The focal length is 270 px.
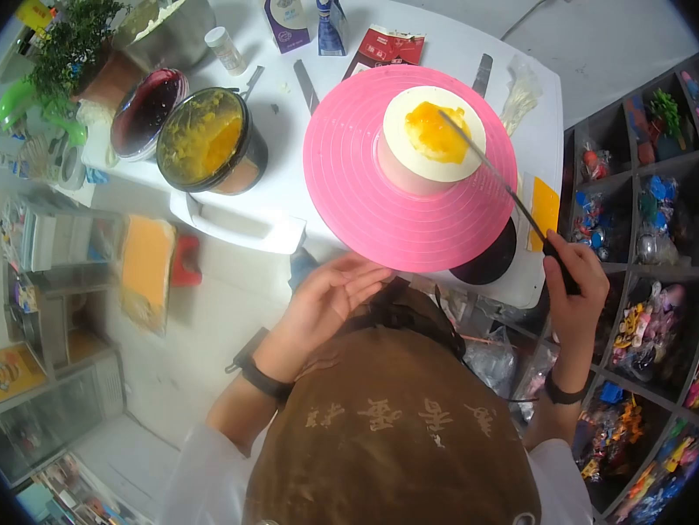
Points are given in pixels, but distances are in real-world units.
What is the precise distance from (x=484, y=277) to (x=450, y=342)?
16.0 cm

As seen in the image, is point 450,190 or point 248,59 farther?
point 248,59

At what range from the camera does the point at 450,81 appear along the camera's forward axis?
0.31 meters

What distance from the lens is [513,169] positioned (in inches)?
12.45

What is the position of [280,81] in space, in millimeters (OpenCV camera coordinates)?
(-140, -370, 445)

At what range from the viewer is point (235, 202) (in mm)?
476

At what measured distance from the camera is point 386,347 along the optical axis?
29.9 centimetres

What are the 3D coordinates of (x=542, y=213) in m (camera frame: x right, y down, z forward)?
(0.396, -0.097, 0.440)

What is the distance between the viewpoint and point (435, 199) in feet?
1.04

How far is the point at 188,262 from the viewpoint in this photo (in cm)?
132.2

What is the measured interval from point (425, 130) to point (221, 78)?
20.04 inches

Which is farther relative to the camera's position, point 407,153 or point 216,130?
point 216,130

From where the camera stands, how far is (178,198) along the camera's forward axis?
463 millimetres

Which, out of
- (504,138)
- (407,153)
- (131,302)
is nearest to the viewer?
(407,153)

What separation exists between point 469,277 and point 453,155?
10.66 inches

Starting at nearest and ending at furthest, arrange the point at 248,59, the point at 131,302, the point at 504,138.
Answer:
the point at 504,138
the point at 248,59
the point at 131,302

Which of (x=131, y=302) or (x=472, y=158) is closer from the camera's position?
(x=472, y=158)

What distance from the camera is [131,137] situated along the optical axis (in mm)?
392

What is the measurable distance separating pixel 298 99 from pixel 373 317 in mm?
421

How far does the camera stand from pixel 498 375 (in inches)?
34.58

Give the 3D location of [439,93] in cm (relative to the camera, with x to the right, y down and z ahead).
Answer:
(10.0, -18.4, 24.0)

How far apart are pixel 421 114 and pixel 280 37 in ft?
1.33

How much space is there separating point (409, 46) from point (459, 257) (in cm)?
44.0
